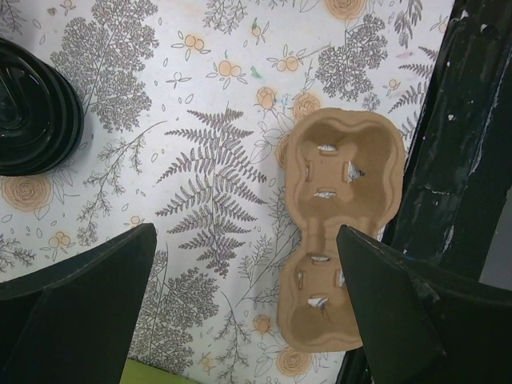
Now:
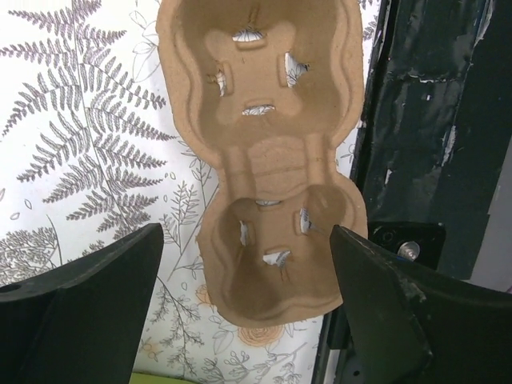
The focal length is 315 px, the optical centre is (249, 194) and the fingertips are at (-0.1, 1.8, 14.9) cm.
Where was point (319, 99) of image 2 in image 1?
[369, 195]
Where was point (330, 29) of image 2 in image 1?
[385, 156]
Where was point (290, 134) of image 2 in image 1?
[350, 215]
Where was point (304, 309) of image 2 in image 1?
[340, 342]
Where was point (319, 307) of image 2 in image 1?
[351, 343]
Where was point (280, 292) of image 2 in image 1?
[323, 327]
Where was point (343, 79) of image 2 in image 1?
[390, 187]
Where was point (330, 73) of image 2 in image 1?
[381, 182]
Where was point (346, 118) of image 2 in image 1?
[388, 211]
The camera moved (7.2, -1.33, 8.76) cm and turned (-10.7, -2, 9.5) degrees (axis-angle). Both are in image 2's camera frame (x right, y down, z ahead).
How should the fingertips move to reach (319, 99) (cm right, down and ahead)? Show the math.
Match in image 1: (369, 195)
Lens distortion: small
Corrected for the turn = (369, 195) rotated by (10.7, 2, -9.5) degrees = (378, 114)
Shift in x = 378 - 319 = 59 px
Pixels from centre = 378 - 249 = 129 px
Depth = (focal length * move right - pixels from centre * move ahead) / shift = (315 * 7.2 - 129 * 8.76) / 59 = (2268 - 1130.04) / 59 = 1137.96 / 59 = 19.3 cm
Right of the camera = (x - centre x) * depth / focal length = (319 - 249) * 19.3 / 315 = 4.3 cm
Down from the camera = (y - centre y) * depth / focal length = (99 - 194) * 19.3 / 315 = -5.8 cm
Offset = (right, down, depth) - fingertips = (4.3, -5.8, 19.3) - (-0.1, 1.8, 14.9) = (4.4, -7.6, 4.4) cm
Between the fingers? no
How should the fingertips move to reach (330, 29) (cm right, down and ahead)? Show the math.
Match in image 1: (385, 156)
Lens distortion: small
Corrected for the turn = (385, 156) rotated by (10.7, 2, -9.5) degrees = (391, 68)
Shift in x = 391 - 330 = 61 px
Pixels from centre = 391 - 249 = 142 px
Depth = (focal length * move right - pixels from centre * move ahead) / shift = (315 * 7.2 - 142 * 8.76) / 61 = (2268 - 1243.92) / 61 = 1024.08 / 61 = 16.8 cm
Right of the camera: about 4.4 cm
Down from the camera: about -8.9 cm
Offset = (right, down, depth) - fingertips = (4.4, -8.9, 16.8) - (-0.1, 1.8, 14.9) = (4.5, -10.7, 1.9) cm
Between the fingers? no
